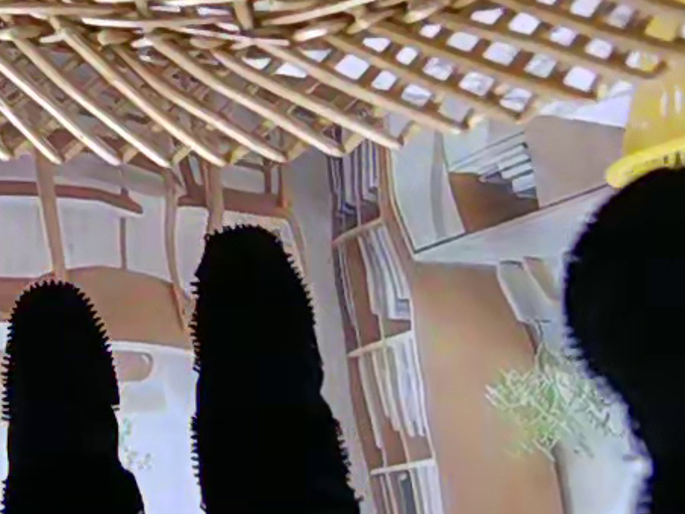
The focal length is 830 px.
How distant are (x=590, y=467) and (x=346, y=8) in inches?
36.67

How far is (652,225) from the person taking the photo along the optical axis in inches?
3.17

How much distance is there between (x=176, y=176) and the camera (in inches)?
27.66

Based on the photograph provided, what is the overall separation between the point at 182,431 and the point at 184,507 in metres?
0.053

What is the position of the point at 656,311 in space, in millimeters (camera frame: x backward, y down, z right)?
(-77, 4, 24)

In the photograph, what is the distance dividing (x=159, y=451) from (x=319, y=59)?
434 millimetres

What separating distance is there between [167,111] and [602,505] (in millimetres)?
949

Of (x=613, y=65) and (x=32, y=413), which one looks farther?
(x=613, y=65)

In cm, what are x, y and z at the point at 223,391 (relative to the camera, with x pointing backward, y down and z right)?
(-11.8, 1.9, -1.7)

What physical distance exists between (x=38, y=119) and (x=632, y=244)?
0.600 ft

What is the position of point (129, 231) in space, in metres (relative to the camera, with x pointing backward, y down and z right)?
(-0.645, -0.019, -0.167)

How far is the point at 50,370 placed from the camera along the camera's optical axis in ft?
0.374

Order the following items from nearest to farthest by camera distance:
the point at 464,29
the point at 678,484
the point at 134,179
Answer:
the point at 678,484, the point at 464,29, the point at 134,179

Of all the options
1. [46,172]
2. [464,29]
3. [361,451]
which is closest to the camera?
[464,29]

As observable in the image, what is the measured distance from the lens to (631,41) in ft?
0.671

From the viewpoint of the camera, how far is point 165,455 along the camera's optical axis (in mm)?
606

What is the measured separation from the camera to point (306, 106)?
0.237 metres

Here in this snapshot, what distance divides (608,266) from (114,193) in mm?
593

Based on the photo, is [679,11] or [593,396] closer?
[679,11]

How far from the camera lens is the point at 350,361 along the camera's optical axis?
0.885 m

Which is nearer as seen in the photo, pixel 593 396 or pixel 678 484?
pixel 678 484

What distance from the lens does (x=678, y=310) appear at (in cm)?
7.6

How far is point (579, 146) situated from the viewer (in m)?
1.273
